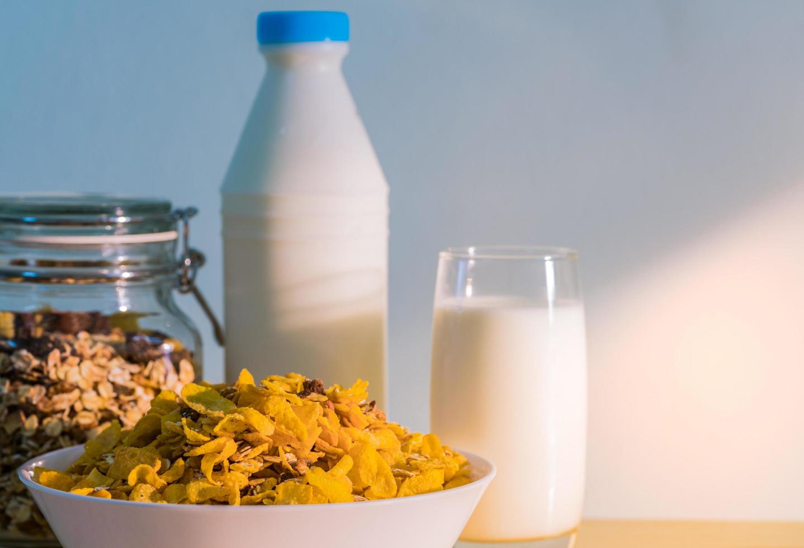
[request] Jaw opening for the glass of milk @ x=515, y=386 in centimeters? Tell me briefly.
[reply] Maybe 6.5 centimetres.
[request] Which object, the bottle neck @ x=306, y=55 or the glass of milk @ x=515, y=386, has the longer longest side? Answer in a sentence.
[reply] The glass of milk is the bigger object.
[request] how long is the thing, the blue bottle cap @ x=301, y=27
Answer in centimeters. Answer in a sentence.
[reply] That's around 4.2 centimetres.
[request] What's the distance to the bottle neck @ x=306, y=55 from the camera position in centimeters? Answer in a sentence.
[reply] It's about 63.5 centimetres away.
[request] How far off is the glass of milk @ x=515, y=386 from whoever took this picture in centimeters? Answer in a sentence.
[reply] I'd say 58.4 centimetres.
